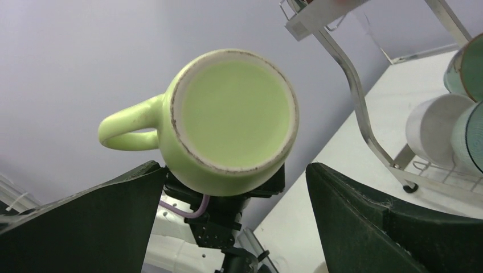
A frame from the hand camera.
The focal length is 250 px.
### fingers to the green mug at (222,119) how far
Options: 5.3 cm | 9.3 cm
5.3 cm

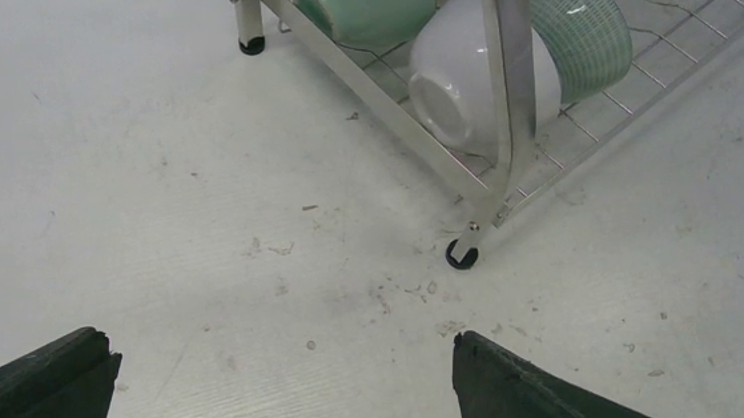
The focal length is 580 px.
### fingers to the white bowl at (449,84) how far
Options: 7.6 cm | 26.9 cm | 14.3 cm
26.9 cm

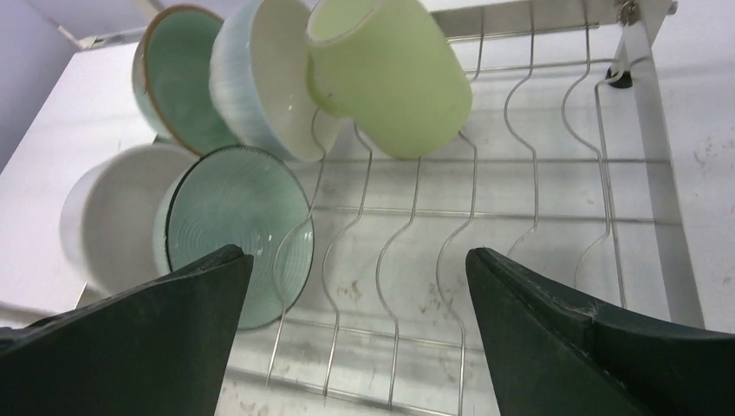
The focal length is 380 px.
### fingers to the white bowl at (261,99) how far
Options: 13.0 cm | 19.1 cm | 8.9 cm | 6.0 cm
13.0 cm

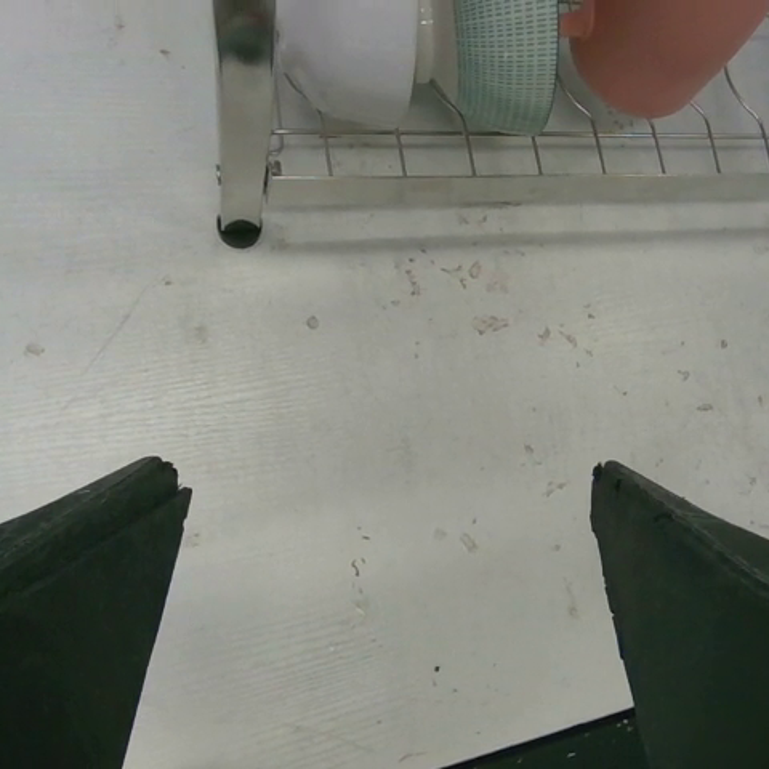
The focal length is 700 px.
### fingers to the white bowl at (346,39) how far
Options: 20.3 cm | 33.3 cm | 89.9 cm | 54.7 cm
20.3 cm

